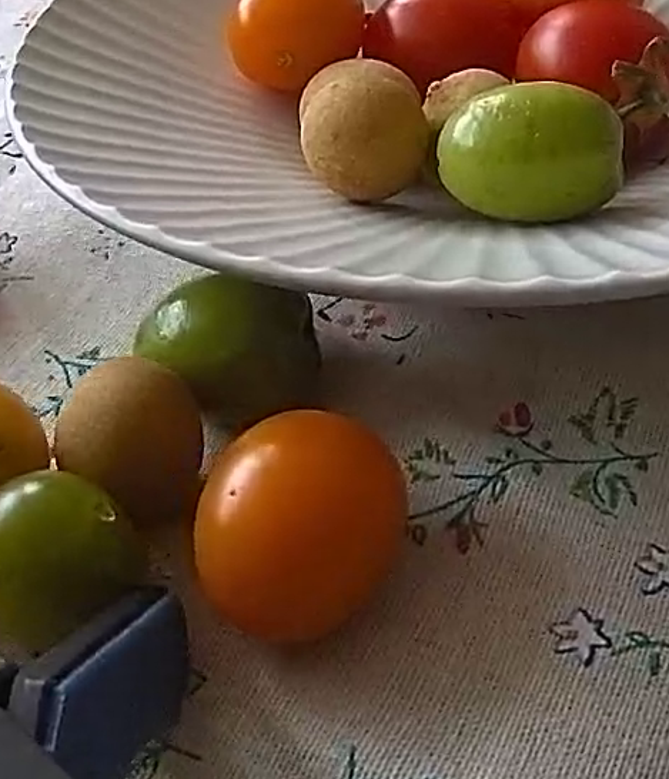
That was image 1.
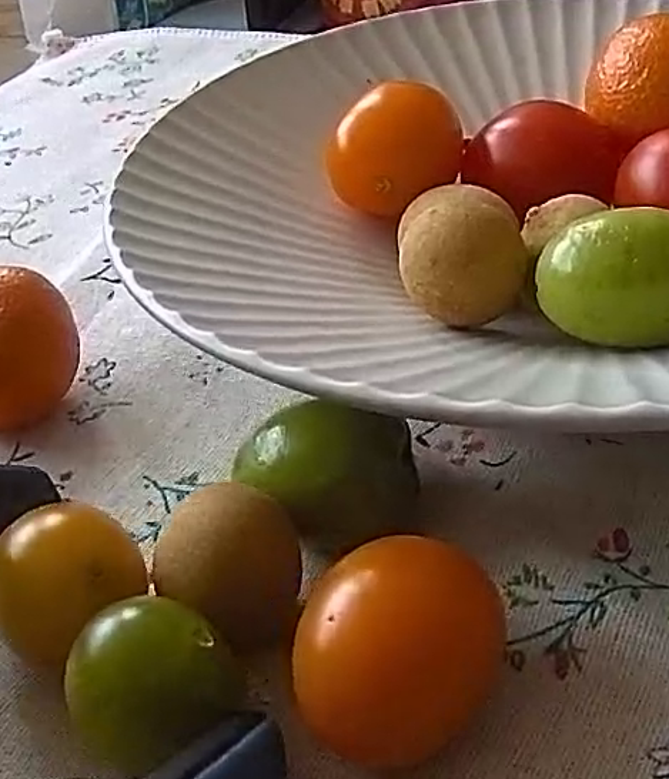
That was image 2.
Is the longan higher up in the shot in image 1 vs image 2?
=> Yes.
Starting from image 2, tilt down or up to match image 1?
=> Down.
